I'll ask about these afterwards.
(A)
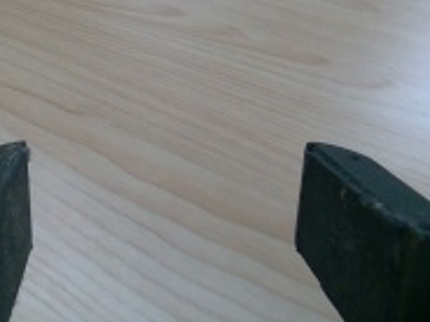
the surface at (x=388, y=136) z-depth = 9.7 in.
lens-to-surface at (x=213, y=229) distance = 8.1 in.
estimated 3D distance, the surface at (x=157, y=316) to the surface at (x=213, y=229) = 1.7 in.
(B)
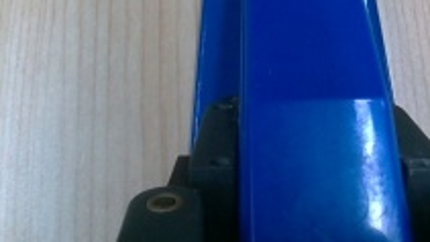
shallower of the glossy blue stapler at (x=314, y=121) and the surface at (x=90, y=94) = The glossy blue stapler at (x=314, y=121).
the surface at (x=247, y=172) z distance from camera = 2.9 in.
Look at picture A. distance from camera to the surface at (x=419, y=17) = 12.0 in.
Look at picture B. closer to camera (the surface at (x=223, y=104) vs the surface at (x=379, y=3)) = The surface at (x=223, y=104).
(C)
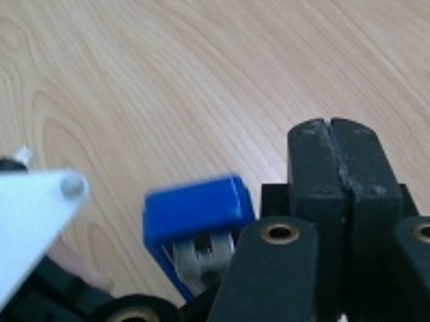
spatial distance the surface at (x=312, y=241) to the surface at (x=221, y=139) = 8.7 in.
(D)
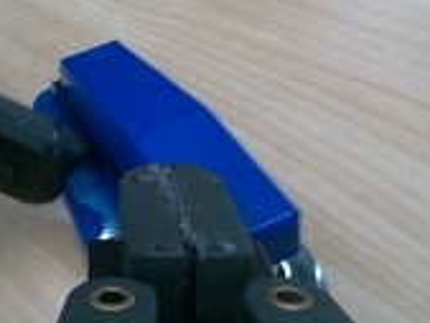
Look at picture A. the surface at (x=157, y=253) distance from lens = 7.7 in.
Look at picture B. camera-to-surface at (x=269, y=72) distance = 3.2 in.
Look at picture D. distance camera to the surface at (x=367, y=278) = 6.8 in.
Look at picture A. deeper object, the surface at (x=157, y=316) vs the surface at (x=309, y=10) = The surface at (x=309, y=10).
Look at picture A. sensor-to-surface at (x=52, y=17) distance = 11.1 in.
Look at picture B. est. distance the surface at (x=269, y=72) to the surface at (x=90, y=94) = 2.9 in.
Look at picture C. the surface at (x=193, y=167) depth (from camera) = 11.0 in.
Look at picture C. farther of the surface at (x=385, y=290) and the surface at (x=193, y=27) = The surface at (x=193, y=27).
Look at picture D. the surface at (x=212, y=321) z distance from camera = 3.1 in.
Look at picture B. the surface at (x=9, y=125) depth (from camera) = 5.5 in.
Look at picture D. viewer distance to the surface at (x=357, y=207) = 7.5 in.
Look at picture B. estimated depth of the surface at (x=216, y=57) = 4.9 in.
